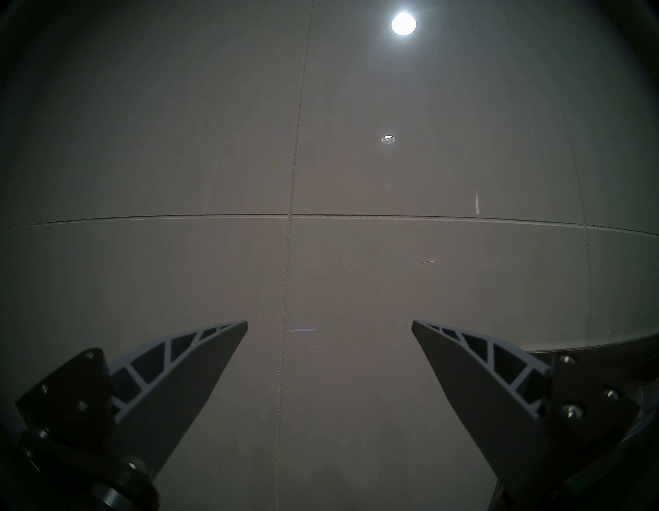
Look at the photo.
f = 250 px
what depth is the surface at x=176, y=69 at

292 mm.

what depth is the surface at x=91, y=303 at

269 mm.

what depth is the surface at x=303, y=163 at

250 mm.

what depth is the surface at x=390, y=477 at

202 mm.

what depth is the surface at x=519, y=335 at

202 mm.

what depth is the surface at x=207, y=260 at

251 mm.

